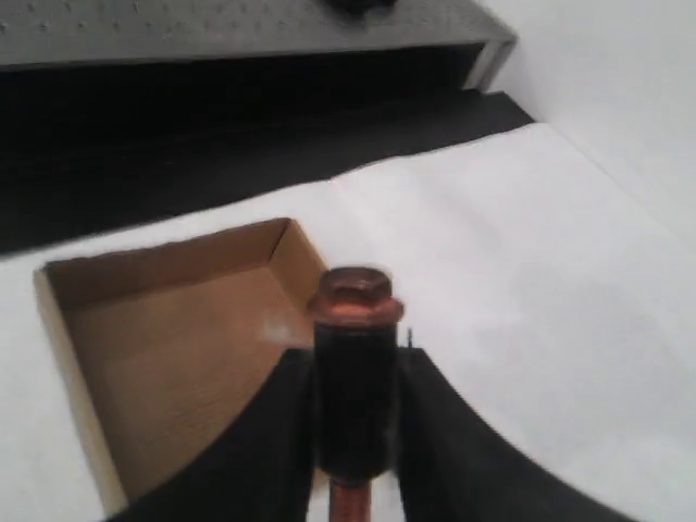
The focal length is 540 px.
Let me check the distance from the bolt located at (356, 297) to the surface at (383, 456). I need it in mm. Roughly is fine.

32 millimetres

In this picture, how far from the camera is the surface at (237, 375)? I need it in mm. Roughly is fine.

276 millimetres

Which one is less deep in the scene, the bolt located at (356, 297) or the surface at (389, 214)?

The bolt located at (356, 297)

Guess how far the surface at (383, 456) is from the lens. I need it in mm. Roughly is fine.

106 millimetres

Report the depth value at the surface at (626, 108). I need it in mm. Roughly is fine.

520 millimetres

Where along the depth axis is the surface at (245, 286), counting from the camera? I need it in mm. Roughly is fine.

306 millimetres

